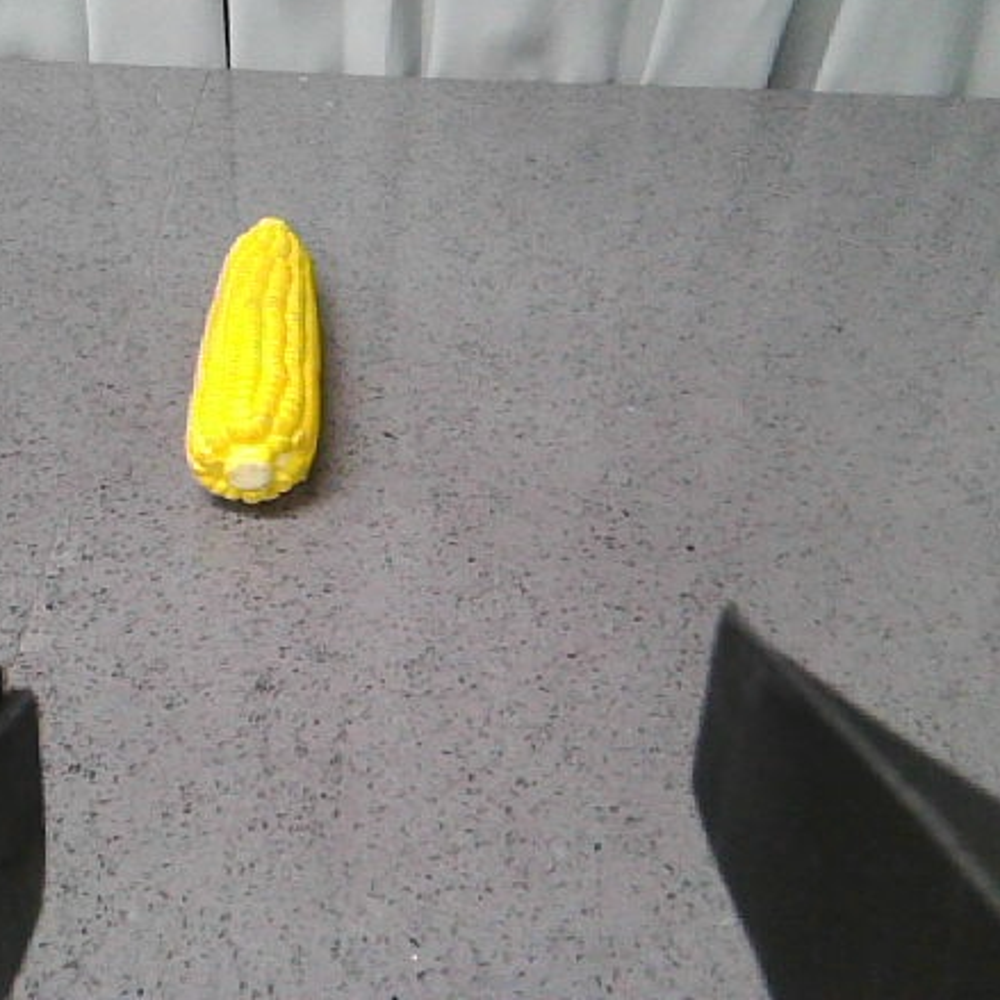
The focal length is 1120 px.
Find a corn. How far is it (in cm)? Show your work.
Position in the image: (253, 395)
Endpoints: (200, 351), (320, 369)
Apparent span = √((320 - 200)² + (369 - 351)²) = 121 px
Actual span ≈ 4.8 cm
Depth = focal length × actual span / apparent span = 1120 × 4.8 / 121 = 44.4 cm
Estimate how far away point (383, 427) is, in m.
0.468
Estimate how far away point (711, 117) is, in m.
0.700
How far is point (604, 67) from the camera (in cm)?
72.7
